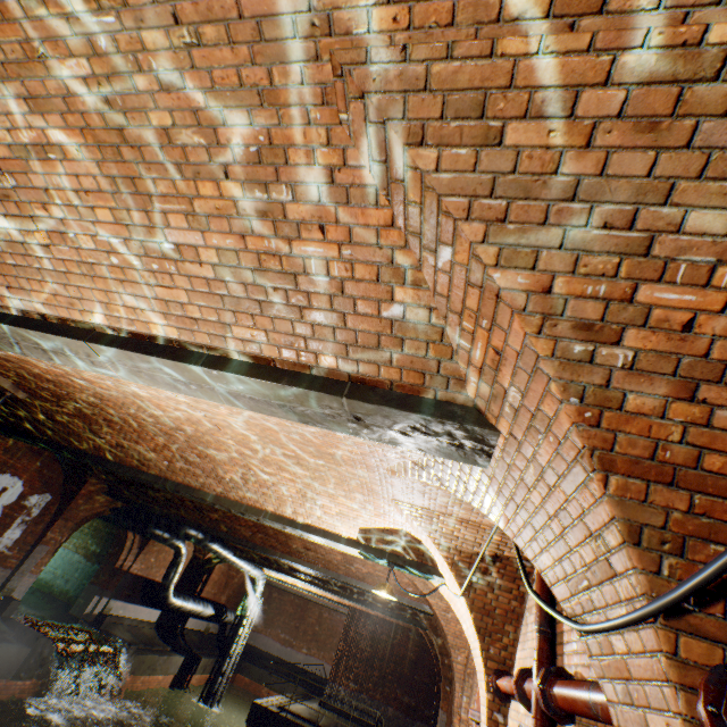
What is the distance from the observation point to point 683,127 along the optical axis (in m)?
1.25

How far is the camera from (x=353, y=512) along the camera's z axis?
6066 millimetres

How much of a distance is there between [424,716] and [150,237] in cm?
2127

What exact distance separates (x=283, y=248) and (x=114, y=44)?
1.16m

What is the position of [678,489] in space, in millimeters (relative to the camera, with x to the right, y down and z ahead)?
(1337, 532, 1542)

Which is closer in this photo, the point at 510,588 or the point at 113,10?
the point at 113,10

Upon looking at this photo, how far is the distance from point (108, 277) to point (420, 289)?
249 cm

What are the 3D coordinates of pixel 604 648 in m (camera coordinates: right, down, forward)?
(1.26, 1.48, 1.89)

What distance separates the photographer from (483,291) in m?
1.75

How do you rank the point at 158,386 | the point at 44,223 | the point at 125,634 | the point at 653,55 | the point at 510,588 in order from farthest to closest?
the point at 125,634 > the point at 510,588 > the point at 158,386 > the point at 44,223 > the point at 653,55

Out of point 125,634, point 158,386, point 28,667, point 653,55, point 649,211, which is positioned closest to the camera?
point 653,55

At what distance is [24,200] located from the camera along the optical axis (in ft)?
8.68

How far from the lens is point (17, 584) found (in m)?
11.9

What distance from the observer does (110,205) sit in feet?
7.89

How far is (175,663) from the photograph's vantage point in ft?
56.1

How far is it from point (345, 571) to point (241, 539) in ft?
11.9

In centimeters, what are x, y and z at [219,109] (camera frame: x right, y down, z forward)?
(-70, -124, 177)

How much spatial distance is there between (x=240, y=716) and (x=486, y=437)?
98.4ft

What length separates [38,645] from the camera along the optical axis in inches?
423

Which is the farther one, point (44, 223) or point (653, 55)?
point (44, 223)

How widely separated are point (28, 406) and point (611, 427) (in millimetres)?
10555

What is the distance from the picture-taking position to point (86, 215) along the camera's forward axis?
2.53 m

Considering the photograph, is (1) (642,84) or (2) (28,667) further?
(2) (28,667)
